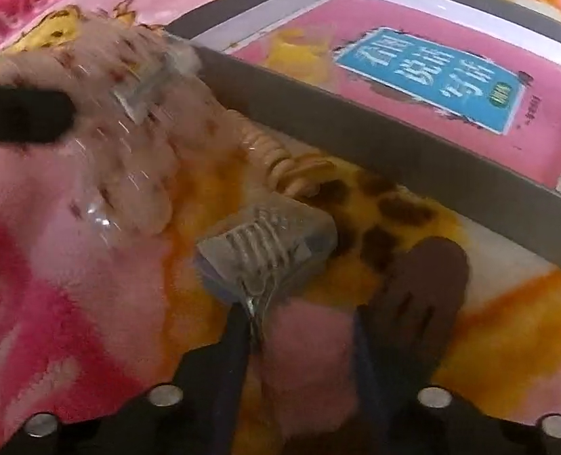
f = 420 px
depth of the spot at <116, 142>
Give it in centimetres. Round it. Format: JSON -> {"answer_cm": 13}
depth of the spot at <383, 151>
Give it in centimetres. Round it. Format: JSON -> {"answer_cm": 19}
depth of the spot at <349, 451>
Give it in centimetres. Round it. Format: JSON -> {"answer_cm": 11}
